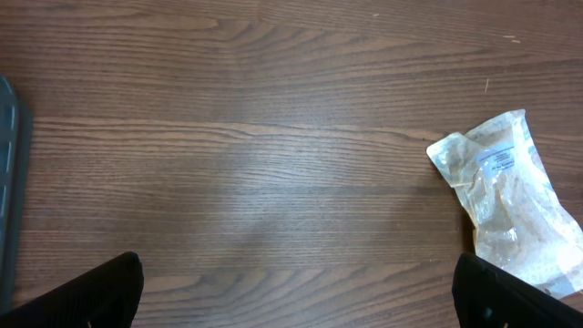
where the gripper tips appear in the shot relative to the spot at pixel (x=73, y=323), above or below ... above
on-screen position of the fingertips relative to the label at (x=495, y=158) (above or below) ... below
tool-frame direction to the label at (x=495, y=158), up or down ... down
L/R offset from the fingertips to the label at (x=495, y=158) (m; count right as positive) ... 0.249
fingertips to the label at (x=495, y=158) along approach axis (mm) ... 258
